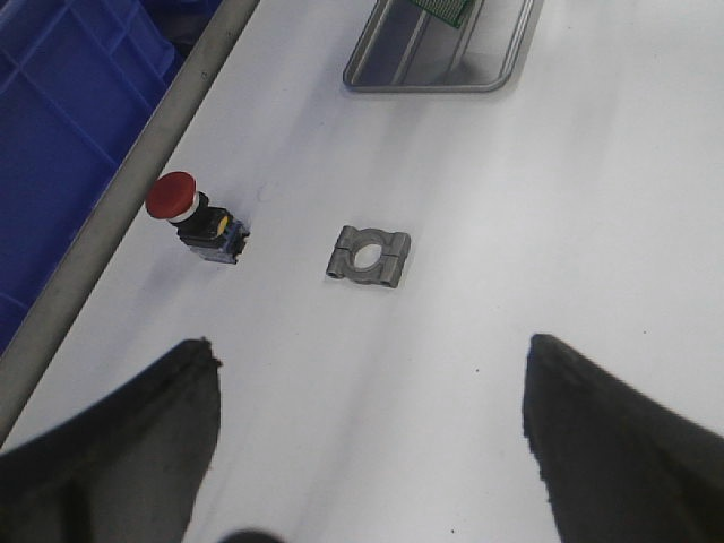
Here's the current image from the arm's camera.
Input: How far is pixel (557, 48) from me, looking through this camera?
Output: The distance between the lens and pixel (557, 48) is 42.2 cm.
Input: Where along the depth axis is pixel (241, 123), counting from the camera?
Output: From the lens, pixel (241, 123) is about 51.4 cm away.
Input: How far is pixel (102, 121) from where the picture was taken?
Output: From the lens, pixel (102, 121) is about 47.1 cm away.
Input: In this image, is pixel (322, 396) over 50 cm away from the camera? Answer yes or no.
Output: no
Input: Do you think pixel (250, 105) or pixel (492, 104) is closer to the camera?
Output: Out of pixel (250, 105) and pixel (492, 104), closest to the camera is pixel (492, 104).
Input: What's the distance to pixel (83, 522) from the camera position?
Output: The depth of pixel (83, 522) is 6.9 cm.
